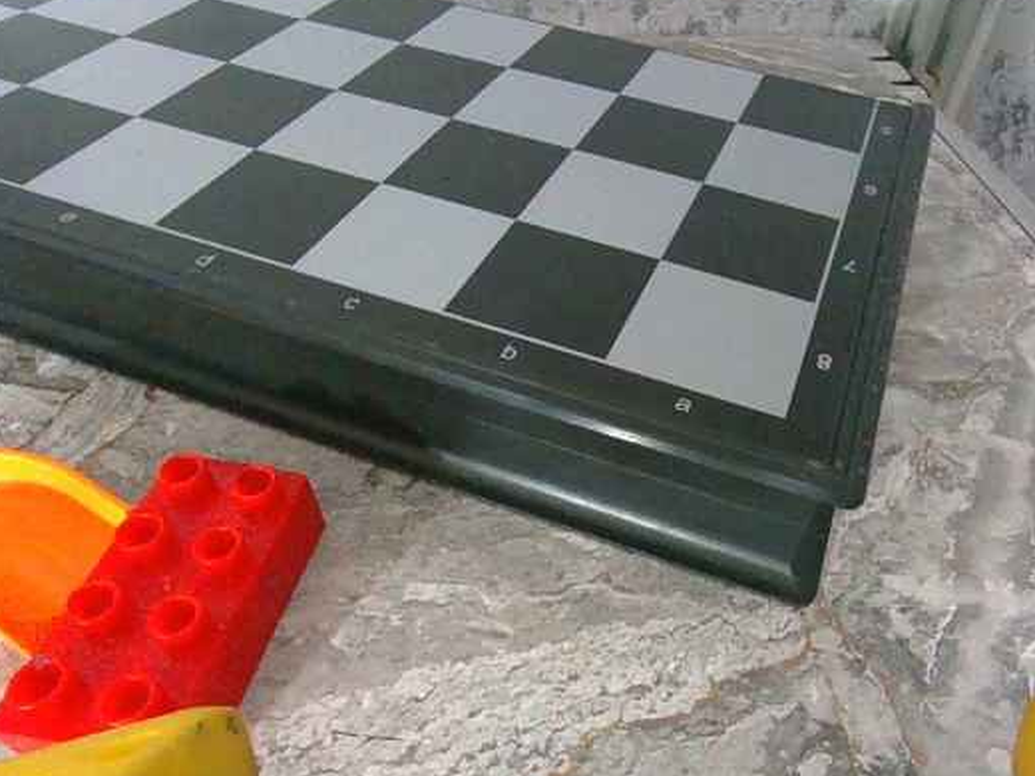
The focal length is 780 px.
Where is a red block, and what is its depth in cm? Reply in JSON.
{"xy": [168, 631], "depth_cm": 14.1}
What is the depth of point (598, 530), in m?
0.19
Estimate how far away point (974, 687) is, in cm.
17.0
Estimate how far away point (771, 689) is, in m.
0.17
